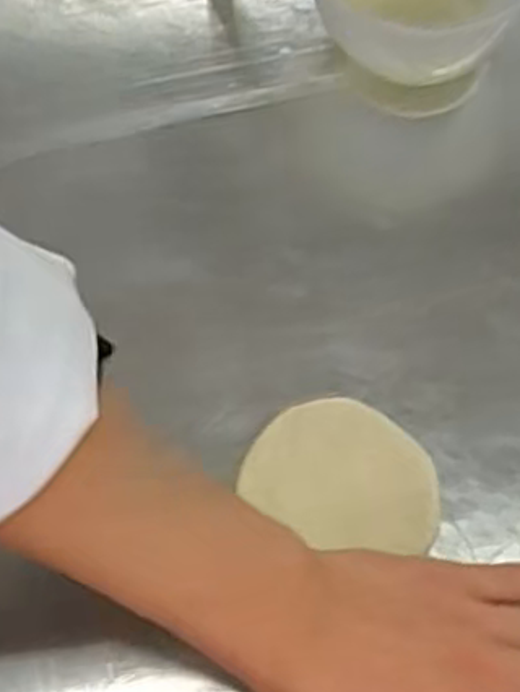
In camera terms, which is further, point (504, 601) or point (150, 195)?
point (150, 195)

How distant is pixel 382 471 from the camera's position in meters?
0.479

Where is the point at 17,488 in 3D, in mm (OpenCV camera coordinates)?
(-71, 41, 295)

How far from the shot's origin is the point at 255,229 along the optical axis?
1.761 feet

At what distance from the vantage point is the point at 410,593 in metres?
0.394

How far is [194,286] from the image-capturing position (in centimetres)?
52.3

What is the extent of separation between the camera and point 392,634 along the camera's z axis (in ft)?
1.246

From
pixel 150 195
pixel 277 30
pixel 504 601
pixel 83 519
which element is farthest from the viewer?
pixel 277 30

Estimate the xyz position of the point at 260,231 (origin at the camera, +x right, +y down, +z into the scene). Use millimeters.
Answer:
(0, -56, 536)

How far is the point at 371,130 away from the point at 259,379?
15.7cm

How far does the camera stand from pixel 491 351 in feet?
1.669

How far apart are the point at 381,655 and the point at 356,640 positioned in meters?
0.012

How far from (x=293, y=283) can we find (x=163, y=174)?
9.1 cm

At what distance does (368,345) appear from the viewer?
514mm

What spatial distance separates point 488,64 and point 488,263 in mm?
113

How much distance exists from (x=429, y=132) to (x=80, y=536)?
343mm

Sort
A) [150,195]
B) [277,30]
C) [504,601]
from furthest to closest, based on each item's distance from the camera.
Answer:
1. [277,30]
2. [150,195]
3. [504,601]

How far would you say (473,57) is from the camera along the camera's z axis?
536 millimetres

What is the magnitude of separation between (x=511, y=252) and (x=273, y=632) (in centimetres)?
25.9

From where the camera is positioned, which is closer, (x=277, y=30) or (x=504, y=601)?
(x=504, y=601)

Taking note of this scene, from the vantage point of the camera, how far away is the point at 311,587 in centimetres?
37.3

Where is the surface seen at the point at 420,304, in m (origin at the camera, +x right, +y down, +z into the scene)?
(0.080, -0.019, 0.523)
